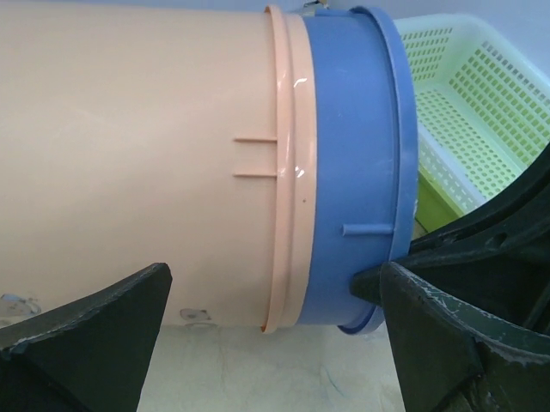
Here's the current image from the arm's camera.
<question>From where this photo was taken, how far away is pixel (x=163, y=230)?</question>
<answer>18 centimeters</answer>
<question>From where this photo was taken, how far away is pixel (x=205, y=245)?</question>
<answer>19 centimeters</answer>
<question>From where this photo was taken, how far away is pixel (x=528, y=187)?</question>
<answer>15 centimeters</answer>
<question>From where this photo was taken, how far away is pixel (x=456, y=293)?</question>
<answer>17 centimeters</answer>
<question>From where this photo was taken, how far away is pixel (x=361, y=392)?</question>
<answer>34 centimeters</answer>
<question>From where this photo was taken, how far away is pixel (x=441, y=319)?</question>
<answer>9 centimeters</answer>
<question>So is pixel (x=282, y=340) further from the camera than 10 centimeters, would you say? True or false?</question>
<answer>true</answer>
